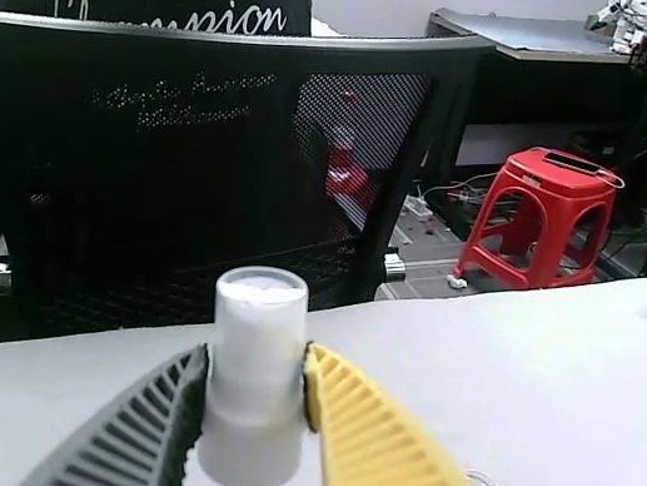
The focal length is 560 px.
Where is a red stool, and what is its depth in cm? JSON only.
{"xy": [548, 213], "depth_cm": 164.9}
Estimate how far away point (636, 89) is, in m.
1.970
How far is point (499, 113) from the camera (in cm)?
221.6
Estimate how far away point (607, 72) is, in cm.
210.8
